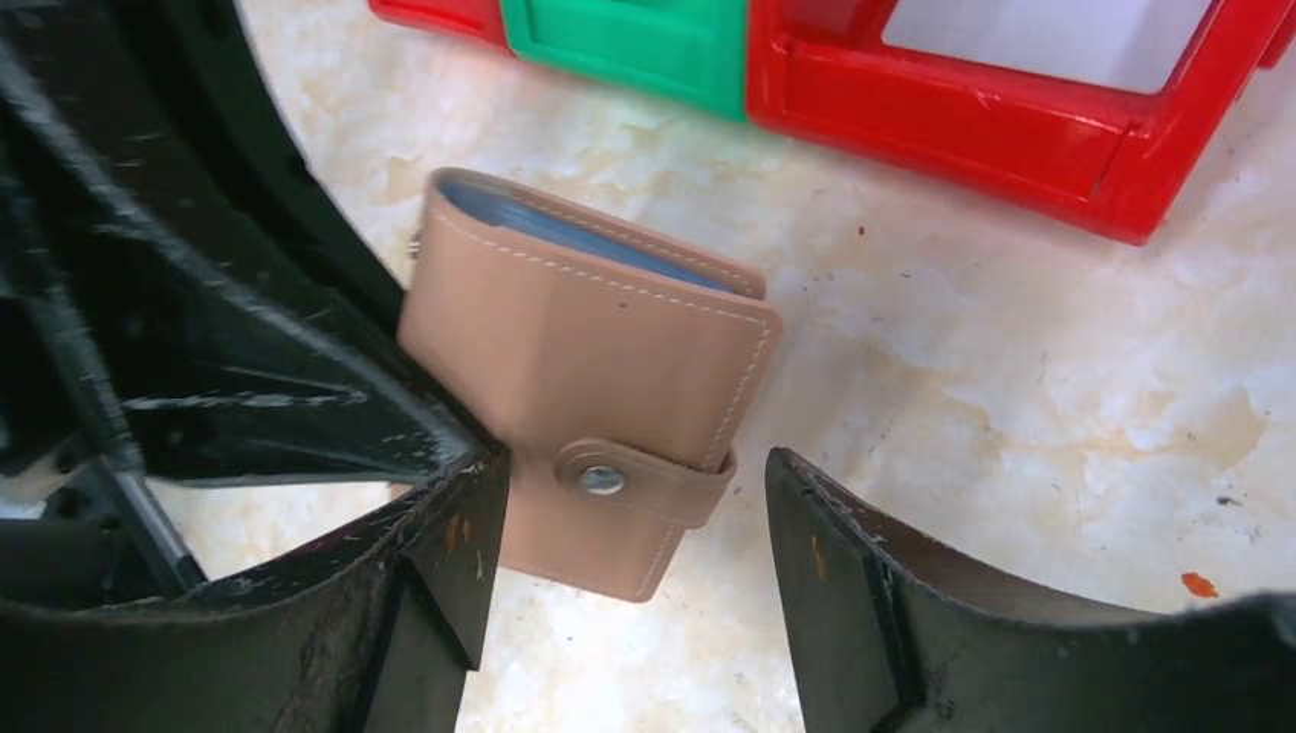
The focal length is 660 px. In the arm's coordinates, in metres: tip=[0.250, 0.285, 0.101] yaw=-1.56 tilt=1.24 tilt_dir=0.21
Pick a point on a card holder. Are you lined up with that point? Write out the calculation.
Card holder: pixel (596, 332)
Where the gripper would land if lowered vertically: (630, 461)
Offset right in the image ≈ 0.007 m, ignoring height (the point only appears left of the landing spot because of the viewpoint)
Offset up in the image ≈ 0.021 m
Image right, in the arm's axes = (cos(yaw), sin(yaw)) = (cos(-1.56), sin(-1.56)) = (0.011, -1.000)
Image up, in the arm's axes = (-sin(yaw), cos(yaw)) = (1.000, 0.011)
Move = offset right * image right + offset up * image up = 0.007 * (0.011, -1.000) + 0.021 * (1.000, 0.011) = (0.021, -0.007) m
Target = tip + move = (0.250, 0.285) + (0.021, -0.007) = (0.271, 0.278) m
Length of the move = sqrt(0.021^2 + (-0.007)^2) = 0.022 m
Lined up (within 0.02 m)? 0.022 >= 0.02, so no
